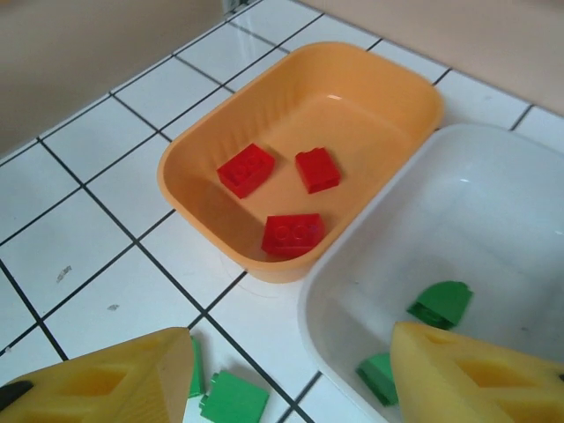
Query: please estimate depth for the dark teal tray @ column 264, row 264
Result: Not visible.
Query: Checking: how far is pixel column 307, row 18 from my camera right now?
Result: ~0.494 m.
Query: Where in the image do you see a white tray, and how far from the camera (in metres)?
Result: column 493, row 211, 0.313 m
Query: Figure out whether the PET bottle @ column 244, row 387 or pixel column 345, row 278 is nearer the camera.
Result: Not found.
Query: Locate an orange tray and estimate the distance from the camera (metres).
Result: column 352, row 119, 0.381 m
